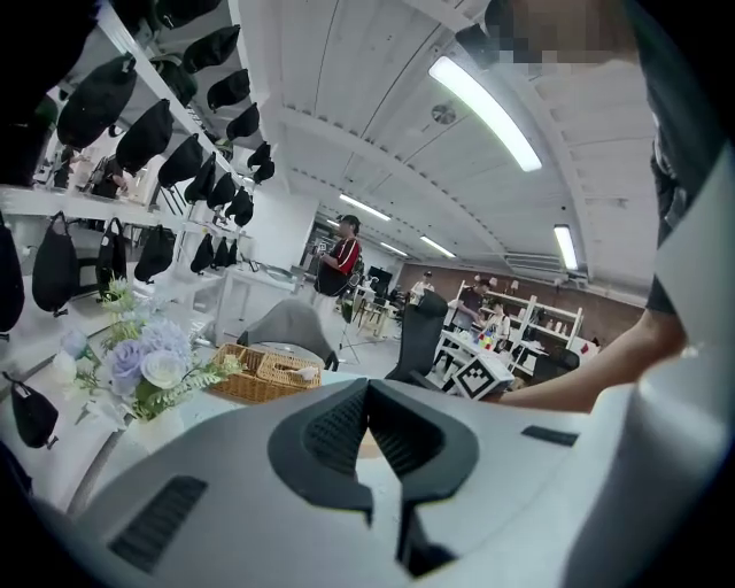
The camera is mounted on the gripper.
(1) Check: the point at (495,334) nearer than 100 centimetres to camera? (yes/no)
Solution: No.
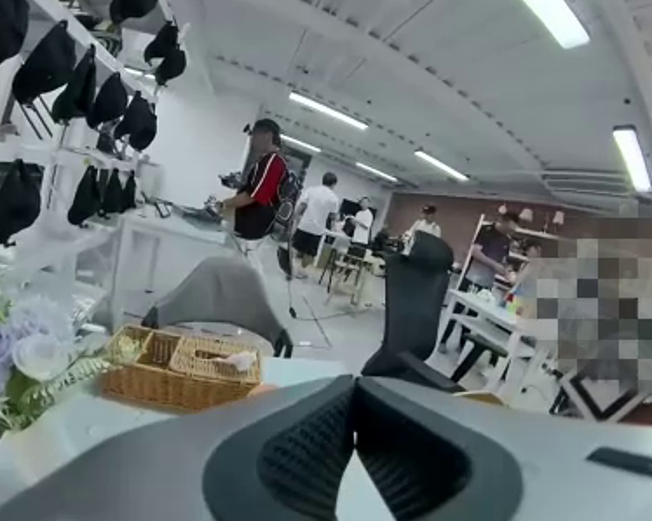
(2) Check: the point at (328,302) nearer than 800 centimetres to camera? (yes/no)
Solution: Yes.
